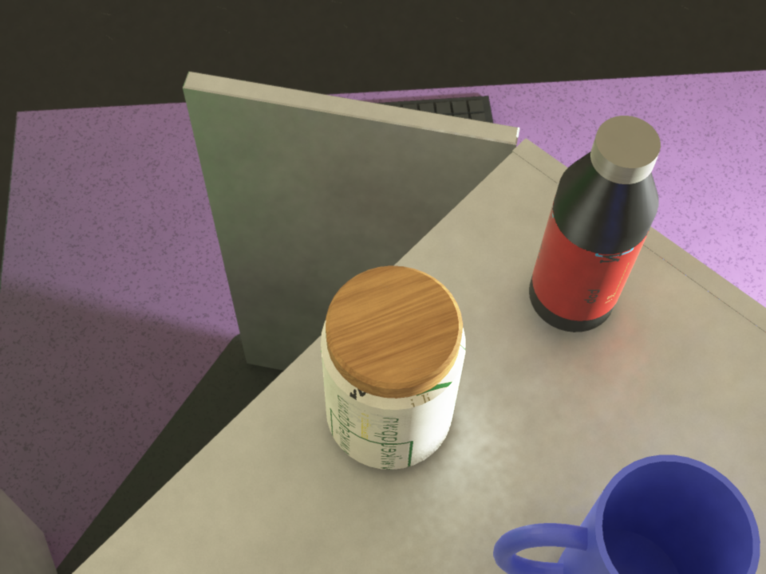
Input: Camera distance of the jar at [392, 366]? Give it in millimeters.
Output: 477
Input: What's the camera's distance to the spot at pixel [404, 565]? Give it in millimeters.
Output: 545
Input: Check whether the bottle at [597, 226] lies at a greater depth than the spot at pixel [151, 385]. Answer yes or no.
Output: No.
Input: i need the depth for the mug at [649, 526]
Give it in millimeters.
Output: 536
